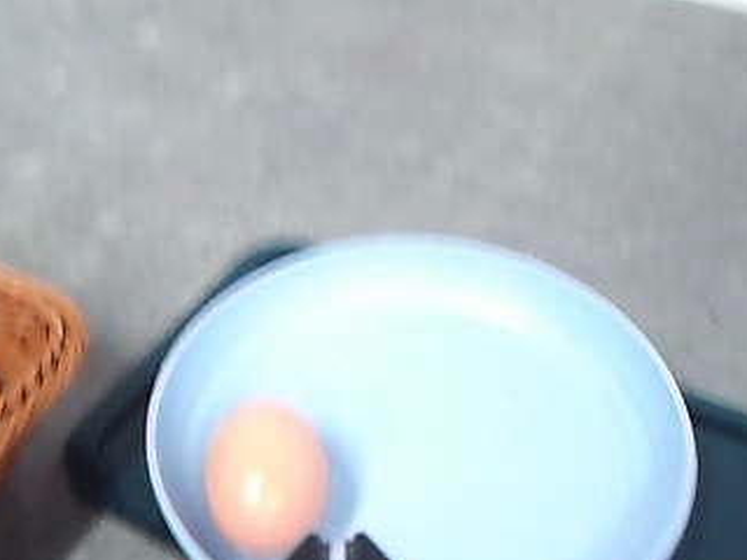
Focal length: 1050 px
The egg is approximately 1.6in in width.
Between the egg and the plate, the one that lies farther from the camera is the plate.
